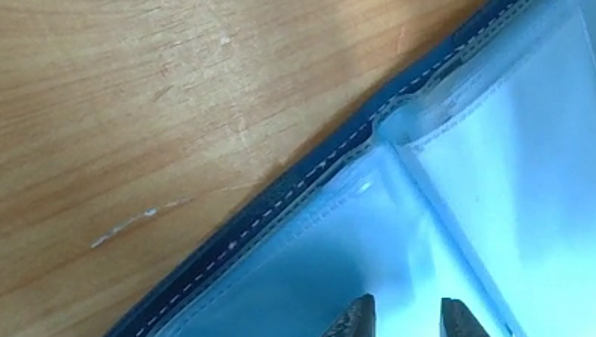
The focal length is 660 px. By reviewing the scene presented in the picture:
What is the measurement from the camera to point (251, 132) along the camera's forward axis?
130 millimetres

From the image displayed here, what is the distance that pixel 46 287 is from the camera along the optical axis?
0.120m

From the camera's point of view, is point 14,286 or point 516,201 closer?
point 14,286

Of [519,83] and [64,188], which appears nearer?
[64,188]

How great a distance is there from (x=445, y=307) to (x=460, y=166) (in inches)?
1.27

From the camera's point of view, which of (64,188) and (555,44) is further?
(555,44)

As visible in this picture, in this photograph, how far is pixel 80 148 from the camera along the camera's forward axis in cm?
11.7

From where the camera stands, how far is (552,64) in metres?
0.147

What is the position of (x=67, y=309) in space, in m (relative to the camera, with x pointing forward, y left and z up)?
(0.123, 0.041, -0.025)

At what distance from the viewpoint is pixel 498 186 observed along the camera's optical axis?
14.9 cm

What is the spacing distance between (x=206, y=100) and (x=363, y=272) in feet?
0.171

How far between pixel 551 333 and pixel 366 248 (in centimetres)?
6.5

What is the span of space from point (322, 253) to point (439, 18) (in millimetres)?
57

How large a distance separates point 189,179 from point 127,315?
0.093ft

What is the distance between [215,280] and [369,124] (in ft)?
0.147

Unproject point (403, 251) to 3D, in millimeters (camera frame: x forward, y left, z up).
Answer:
(149, -24, -19)

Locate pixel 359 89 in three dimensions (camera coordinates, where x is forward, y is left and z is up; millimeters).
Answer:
(138, -13, 16)

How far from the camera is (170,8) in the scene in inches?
4.61

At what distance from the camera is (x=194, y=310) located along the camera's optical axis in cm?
13.2

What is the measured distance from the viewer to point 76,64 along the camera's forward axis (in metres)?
0.113

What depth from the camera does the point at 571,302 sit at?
0.168m
